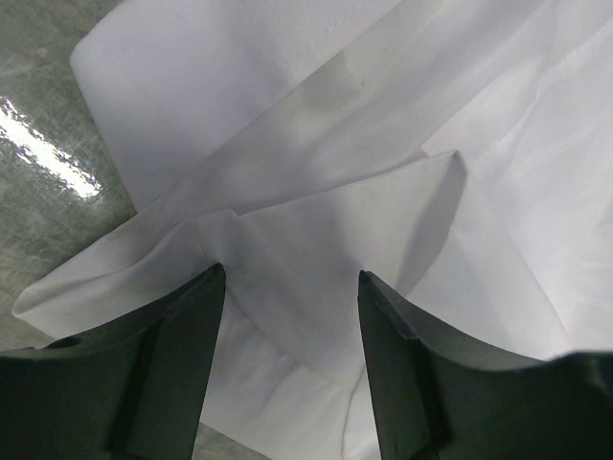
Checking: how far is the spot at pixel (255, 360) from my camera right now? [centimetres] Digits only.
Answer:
17.1
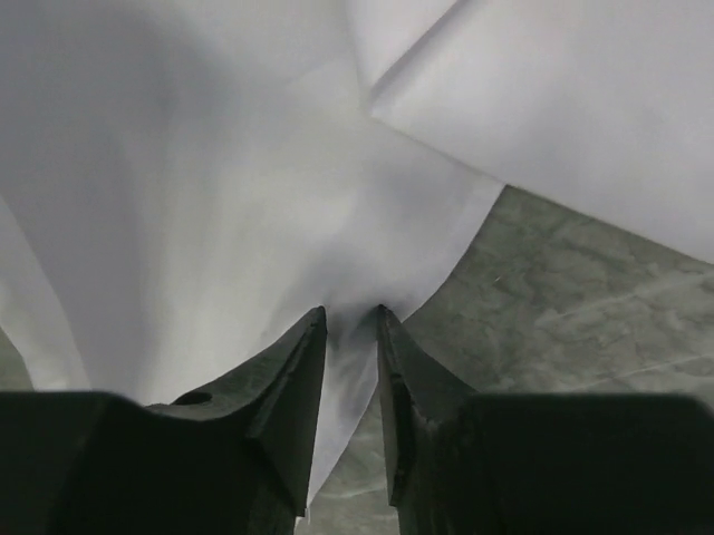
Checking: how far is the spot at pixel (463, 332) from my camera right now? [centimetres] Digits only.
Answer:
14.8
